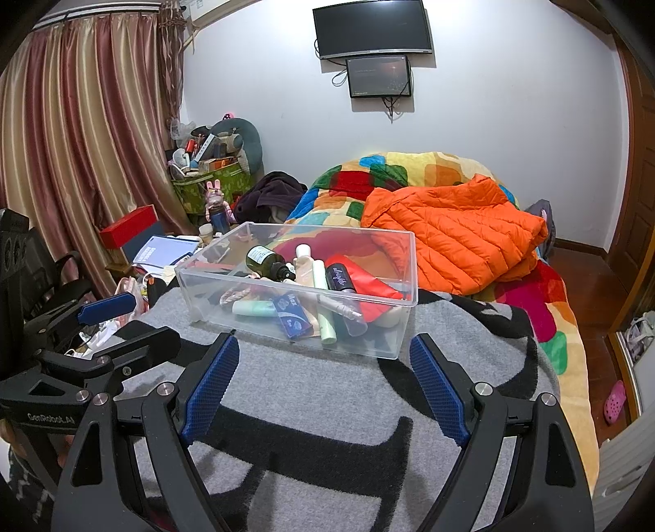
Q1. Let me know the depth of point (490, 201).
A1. approximately 55.6 cm

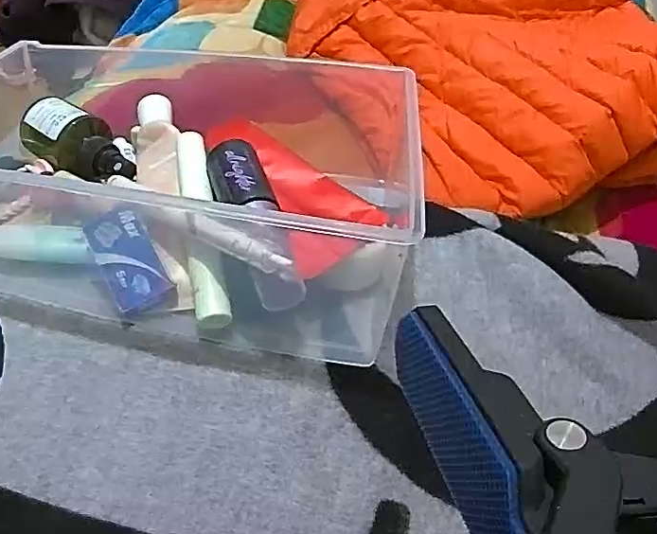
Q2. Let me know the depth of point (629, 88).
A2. approximately 46.8 cm

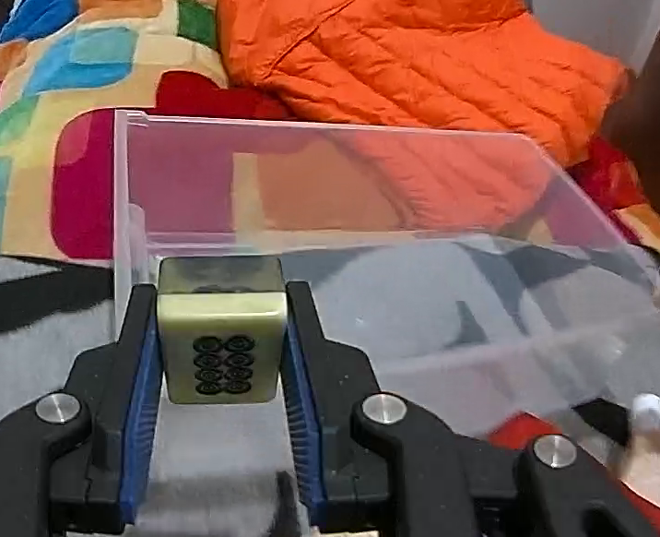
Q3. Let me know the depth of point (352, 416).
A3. approximately 8.2 cm

